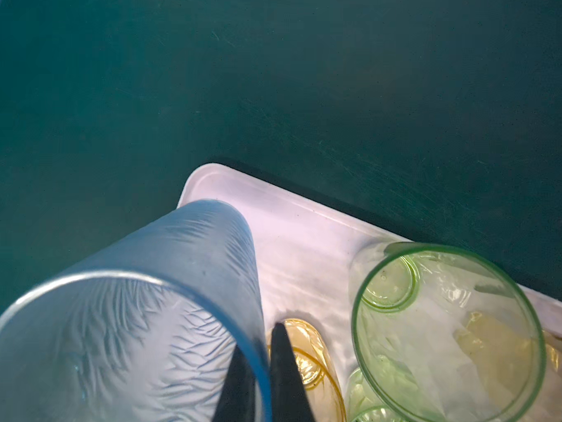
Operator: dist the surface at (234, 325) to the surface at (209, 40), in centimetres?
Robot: 34.4 centimetres.
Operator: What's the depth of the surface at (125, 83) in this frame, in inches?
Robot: 13.3 inches.
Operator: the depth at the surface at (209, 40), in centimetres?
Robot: 32.2 centimetres.
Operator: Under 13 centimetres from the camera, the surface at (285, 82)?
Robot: No.
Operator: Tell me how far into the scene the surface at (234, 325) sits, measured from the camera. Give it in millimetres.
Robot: 74 millimetres.
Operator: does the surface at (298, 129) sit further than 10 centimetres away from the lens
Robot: Yes.
